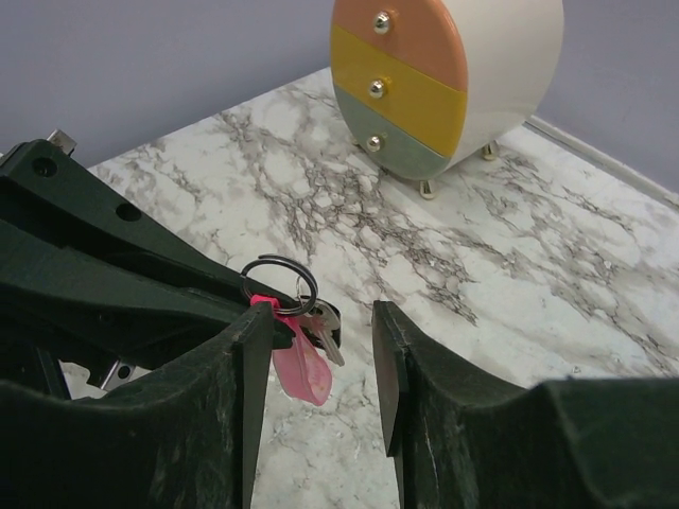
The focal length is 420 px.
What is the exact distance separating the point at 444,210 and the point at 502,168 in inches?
4.94

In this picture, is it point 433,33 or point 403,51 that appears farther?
point 403,51

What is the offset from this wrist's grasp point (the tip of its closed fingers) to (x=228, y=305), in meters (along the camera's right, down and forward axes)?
(-0.037, 0.001, 0.014)

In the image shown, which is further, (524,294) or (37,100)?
(37,100)

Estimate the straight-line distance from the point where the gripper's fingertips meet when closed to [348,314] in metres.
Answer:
0.315

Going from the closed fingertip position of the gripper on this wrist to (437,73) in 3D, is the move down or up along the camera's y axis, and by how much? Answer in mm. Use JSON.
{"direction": "up", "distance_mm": 202}

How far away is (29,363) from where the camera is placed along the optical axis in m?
0.417

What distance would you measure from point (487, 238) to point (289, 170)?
0.964ft

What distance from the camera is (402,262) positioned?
19.74 inches

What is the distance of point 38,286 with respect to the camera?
14.3 cm

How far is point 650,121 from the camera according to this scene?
54.6cm

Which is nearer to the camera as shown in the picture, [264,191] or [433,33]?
[433,33]

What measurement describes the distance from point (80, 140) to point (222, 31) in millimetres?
286

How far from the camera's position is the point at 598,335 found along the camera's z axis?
432 millimetres

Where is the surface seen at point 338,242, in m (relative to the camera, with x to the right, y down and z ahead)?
(-0.003, -0.018, 0.524)

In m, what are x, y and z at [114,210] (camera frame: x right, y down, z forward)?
(-0.091, -0.018, 0.165)

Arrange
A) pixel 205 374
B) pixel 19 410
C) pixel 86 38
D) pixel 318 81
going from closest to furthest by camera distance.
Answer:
1. pixel 19 410
2. pixel 205 374
3. pixel 86 38
4. pixel 318 81

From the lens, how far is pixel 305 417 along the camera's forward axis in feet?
1.292

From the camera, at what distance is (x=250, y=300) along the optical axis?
0.164 metres

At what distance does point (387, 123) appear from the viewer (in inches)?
20.51

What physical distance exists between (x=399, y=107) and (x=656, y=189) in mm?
377

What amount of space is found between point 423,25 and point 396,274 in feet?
0.854

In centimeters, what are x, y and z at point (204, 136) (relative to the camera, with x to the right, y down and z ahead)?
(-22.2, -19.5, 67.4)

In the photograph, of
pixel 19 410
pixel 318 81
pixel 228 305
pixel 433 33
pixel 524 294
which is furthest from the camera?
pixel 318 81

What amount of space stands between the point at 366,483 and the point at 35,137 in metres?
0.652

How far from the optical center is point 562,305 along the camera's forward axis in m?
0.455

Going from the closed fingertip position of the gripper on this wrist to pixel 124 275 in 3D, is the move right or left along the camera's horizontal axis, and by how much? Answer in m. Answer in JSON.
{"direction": "left", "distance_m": 0.075}
